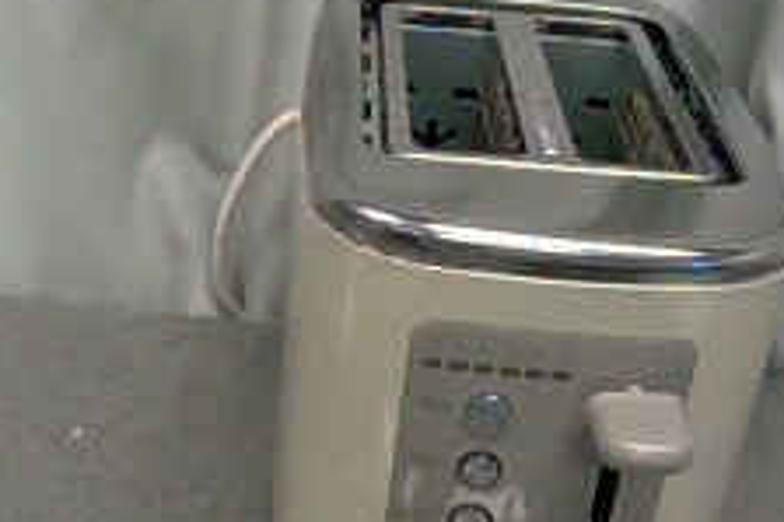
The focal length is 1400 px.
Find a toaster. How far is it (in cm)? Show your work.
Pixel: (547, 229)
Opposite edges: (290, 314), (767, 353)
Apparent span = sqrt((767 - 290)^2 + (353 - 314)^2) = 479 px
True span: about 14.3 cm
Distance from the camera = focal length * true span / apparent span = 1400 * 14.3 / 479 = 41.8 cm
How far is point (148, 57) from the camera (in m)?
0.626
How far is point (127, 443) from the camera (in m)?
0.602
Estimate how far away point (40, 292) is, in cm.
69.3
